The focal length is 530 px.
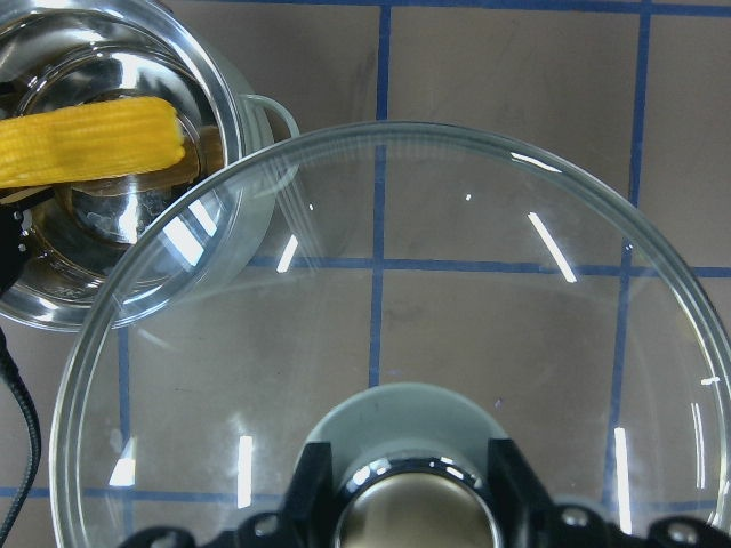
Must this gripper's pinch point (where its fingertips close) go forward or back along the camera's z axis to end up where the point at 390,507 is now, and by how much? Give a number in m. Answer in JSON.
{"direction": "back", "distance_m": 0.034}

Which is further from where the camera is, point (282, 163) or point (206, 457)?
point (206, 457)

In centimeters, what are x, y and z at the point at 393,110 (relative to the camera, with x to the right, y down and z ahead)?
(1.9, -14.7, 48.2)

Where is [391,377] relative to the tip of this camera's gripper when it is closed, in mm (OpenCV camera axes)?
(7, 41, 340)

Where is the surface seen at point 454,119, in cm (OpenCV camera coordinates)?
(7.5, -13.9, 48.4)

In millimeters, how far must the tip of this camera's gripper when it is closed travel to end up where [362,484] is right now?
33

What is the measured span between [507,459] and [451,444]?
0.015m

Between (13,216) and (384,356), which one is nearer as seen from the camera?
(13,216)

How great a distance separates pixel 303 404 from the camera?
0.456 meters

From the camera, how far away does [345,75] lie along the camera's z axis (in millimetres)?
478

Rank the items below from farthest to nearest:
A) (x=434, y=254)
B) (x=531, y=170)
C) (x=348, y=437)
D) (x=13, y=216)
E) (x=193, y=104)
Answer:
(x=434, y=254)
(x=193, y=104)
(x=13, y=216)
(x=531, y=170)
(x=348, y=437)

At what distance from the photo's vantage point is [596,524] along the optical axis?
0.107m

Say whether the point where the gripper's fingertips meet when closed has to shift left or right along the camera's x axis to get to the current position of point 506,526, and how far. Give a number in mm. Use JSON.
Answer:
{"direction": "right", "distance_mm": 24}

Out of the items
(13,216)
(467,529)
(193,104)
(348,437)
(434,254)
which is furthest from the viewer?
(434,254)

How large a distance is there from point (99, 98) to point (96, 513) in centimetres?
35.8

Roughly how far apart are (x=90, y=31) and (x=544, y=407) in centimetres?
49.2

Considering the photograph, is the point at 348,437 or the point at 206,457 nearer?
the point at 348,437

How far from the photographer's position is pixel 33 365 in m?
0.507

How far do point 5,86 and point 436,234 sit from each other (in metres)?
0.366

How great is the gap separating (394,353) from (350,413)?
34.9 centimetres

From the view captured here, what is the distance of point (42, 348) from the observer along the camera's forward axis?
50.6 cm

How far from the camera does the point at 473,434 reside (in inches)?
5.94

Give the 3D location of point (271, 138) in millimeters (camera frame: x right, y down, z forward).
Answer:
(-83, -108, 432)

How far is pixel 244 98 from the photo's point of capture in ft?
1.206

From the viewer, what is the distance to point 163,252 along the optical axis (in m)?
0.213

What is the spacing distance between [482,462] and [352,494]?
39mm

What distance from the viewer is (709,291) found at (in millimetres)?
502
